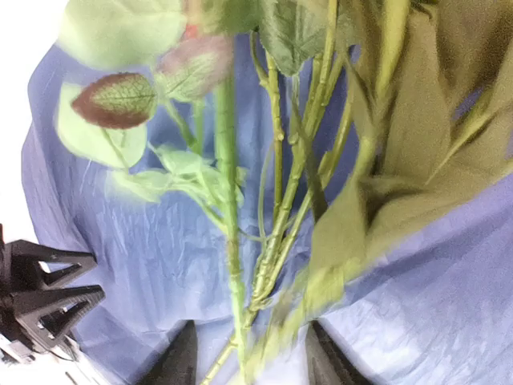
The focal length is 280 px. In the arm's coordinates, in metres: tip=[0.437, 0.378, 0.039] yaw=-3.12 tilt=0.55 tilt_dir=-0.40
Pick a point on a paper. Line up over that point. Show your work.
Paper: pixel (449, 305)
Going straight down, the gripper lands at: (292, 285)
Gap right in the picture ≈ 0.073 m
Gap up in the picture ≈ 0.004 m
Picture right, in the arm's axes = (cos(yaw), sin(yaw)) = (cos(-3.12), sin(-3.12)) = (-1.000, -0.022)
Picture up, in the arm's axes = (-sin(yaw), cos(yaw)) = (0.022, -1.000)
Move = gap right · picture right + gap up · picture up = 0.073 · (-1.000, -0.022) + 0.004 · (0.022, -1.000) = (-0.073, -0.006) m
Target = tip + move = (0.437, 0.378) + (-0.073, -0.006) = (0.364, 0.372) m
Length of the move = √((-0.073)² + (-0.006)²) = 0.073 m
Lined up before the move (within 0.02 m)? 0.073 ≥ 0.02, so no
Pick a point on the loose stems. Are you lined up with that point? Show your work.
Loose stems: pixel (276, 233)
Going straight down, the gripper lands at: (292, 285)
Gap right in the picture ≈ -0.007 m
Gap up in the picture ≈ 0.026 m
Picture right, in the arm's axes = (cos(yaw), sin(yaw)) = (cos(-3.12), sin(-3.12)) = (-1.000, -0.022)
Picture up, in the arm's axes = (-sin(yaw), cos(yaw)) = (0.022, -1.000)
Move = gap right · picture right + gap up · picture up = -0.007 · (-1.000, -0.022) + 0.026 · (0.022, -1.000) = (0.008, -0.026) m
Target = tip + move = (0.437, 0.378) + (0.008, -0.026) = (0.445, 0.352) m
Length of the move = √(0.008² + (-0.026)²) = 0.027 m
Lined up (within 0.02 m)? 0.027 ≥ 0.02, so no
